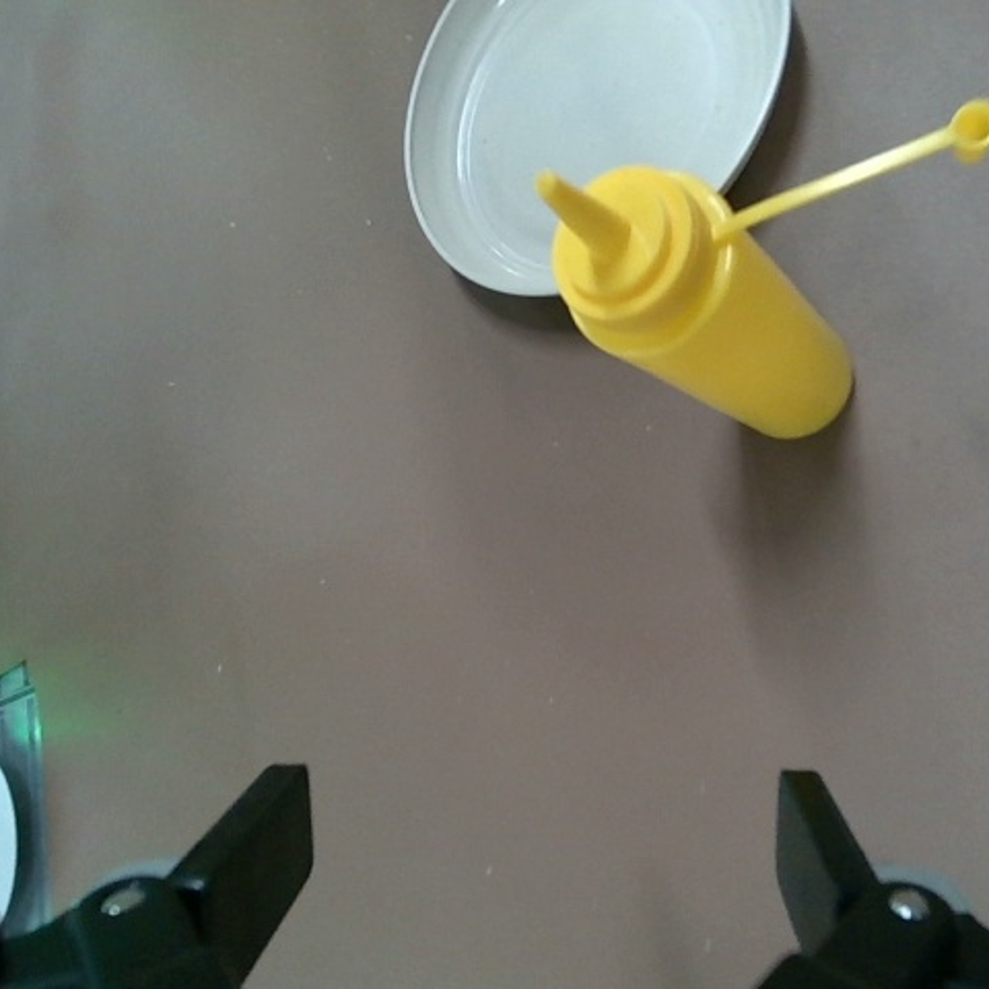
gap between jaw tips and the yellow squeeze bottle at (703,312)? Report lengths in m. 0.114
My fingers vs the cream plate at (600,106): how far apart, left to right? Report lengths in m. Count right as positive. 0.011
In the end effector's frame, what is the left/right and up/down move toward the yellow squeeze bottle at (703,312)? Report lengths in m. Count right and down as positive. (0.035, -0.101)
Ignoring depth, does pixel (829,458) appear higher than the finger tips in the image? yes
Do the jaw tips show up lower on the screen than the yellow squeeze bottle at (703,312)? yes
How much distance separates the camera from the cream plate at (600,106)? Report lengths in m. 0.370
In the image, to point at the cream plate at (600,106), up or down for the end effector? up
